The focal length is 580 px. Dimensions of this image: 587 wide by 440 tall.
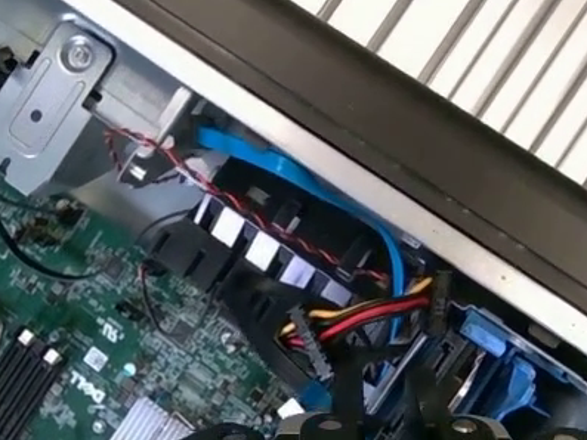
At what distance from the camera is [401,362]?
9.08 inches

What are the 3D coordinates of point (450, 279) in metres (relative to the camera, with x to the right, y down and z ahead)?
(0.055, 0.021, 0.200)

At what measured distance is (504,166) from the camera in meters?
0.196

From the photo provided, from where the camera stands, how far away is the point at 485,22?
14.68 inches

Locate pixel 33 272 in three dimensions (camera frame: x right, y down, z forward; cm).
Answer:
(-17.0, 3.4, 39.4)

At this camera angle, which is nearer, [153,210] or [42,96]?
[42,96]

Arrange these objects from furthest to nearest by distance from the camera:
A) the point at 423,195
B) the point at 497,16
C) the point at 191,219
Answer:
1. the point at 497,16
2. the point at 191,219
3. the point at 423,195

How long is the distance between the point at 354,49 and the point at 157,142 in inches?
3.23

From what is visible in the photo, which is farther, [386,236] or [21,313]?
[21,313]

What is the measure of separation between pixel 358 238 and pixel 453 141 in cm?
8.2

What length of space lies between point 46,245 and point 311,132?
0.248 m

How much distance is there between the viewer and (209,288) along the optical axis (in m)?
0.294

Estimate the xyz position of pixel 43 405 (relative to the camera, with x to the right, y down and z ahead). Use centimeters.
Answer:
(-16.1, 12.0, 38.8)

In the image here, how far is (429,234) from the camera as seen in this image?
20.0 centimetres

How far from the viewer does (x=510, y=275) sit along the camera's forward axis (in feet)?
0.636

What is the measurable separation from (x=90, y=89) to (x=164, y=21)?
98mm

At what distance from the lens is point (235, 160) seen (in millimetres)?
284

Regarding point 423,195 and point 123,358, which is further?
point 123,358

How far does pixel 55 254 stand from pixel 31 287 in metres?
0.026

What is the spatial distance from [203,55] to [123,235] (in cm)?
19.7

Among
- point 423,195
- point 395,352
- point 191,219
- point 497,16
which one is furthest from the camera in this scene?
point 497,16

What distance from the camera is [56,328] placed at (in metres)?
0.390

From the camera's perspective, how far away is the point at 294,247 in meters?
0.272
